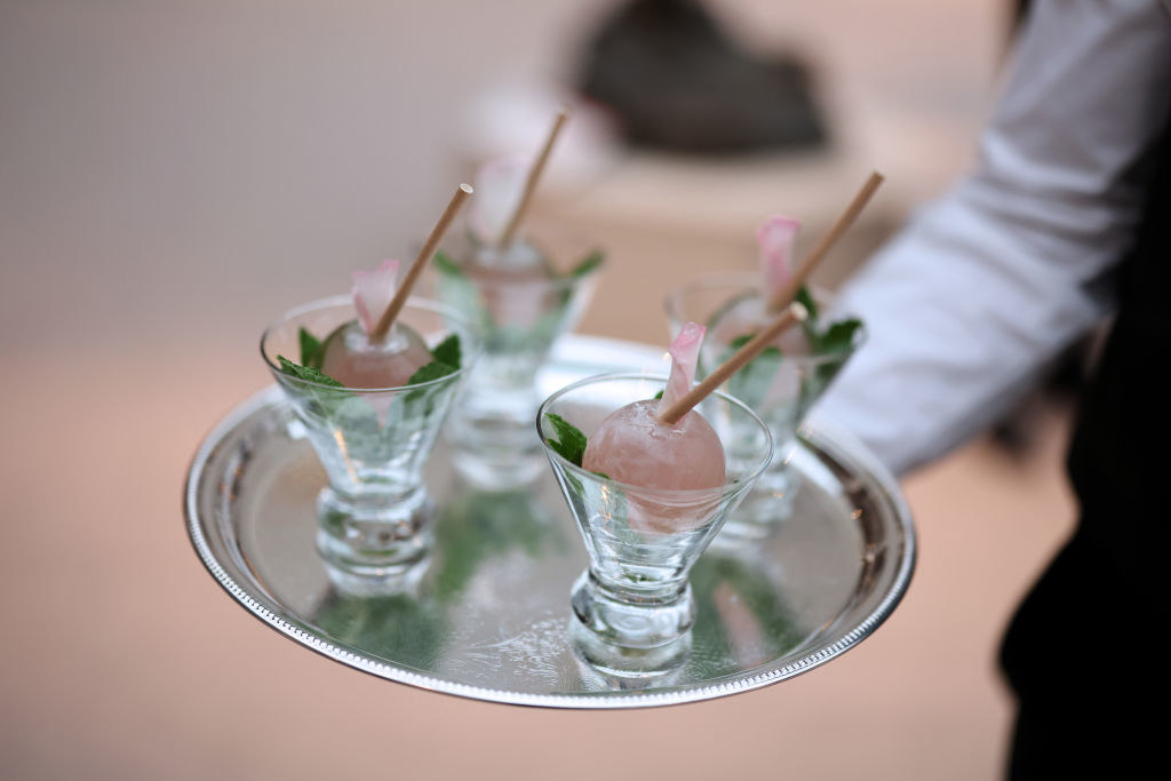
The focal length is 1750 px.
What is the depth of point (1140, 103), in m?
0.907
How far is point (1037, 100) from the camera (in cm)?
94.4
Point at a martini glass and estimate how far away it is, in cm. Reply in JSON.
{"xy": [644, 527], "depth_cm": 73.0}
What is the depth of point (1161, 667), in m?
0.881
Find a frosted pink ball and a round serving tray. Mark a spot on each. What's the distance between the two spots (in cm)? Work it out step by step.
Frosted pink ball: at (655, 449), depth ≈ 71.8 cm
Round serving tray: at (536, 565), depth ≈ 83.5 cm
Offset across the image ≈ 7.9 cm
Depth offset = 83.5 − 71.8 = 11.7 cm
Distance = √(offset across the image² + depth offset²) = √(7.9² + 11.7²) = 14.1 cm
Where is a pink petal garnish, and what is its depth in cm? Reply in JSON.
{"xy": [682, 363], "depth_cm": 71.4}
